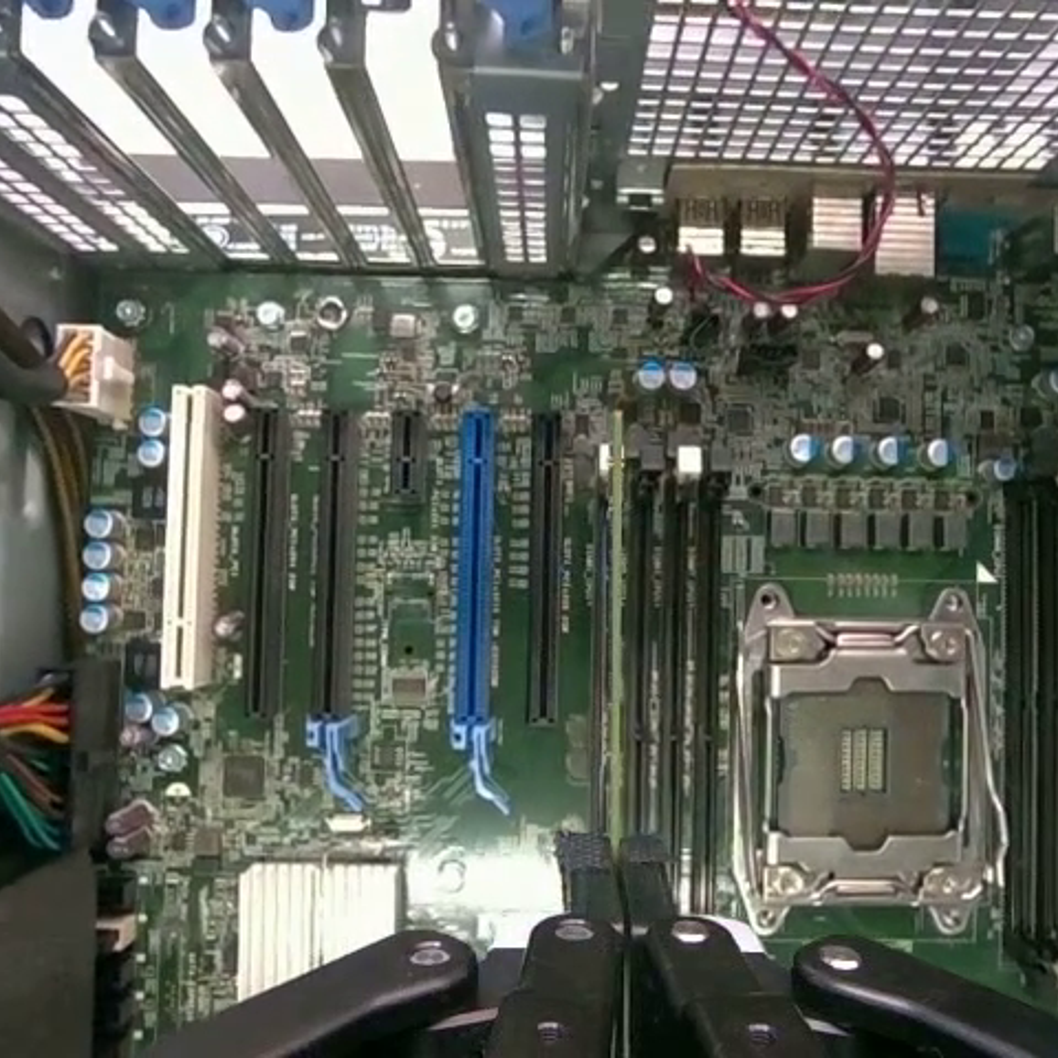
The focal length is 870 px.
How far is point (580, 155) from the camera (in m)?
0.190
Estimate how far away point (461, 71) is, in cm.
15.6
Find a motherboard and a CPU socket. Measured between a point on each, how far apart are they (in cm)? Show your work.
Motherboard: pixel (477, 571), depth ≈ 25.4 cm
CPU socket: pixel (865, 794), depth ≈ 25.8 cm
Offset in the image plane ≈ 13.3 cm
Depth offset = 25.8 - 25.4 = 0.4 cm
Distance = √(offset in the image plane² + depth offset²) = √(13.3² + 0.4²) = 13.3 cm
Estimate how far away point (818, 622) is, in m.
0.259
